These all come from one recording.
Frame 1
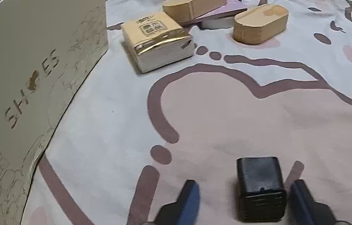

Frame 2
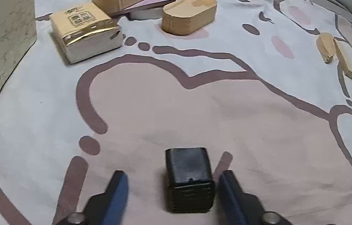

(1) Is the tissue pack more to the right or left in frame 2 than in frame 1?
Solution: left
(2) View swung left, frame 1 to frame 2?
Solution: no
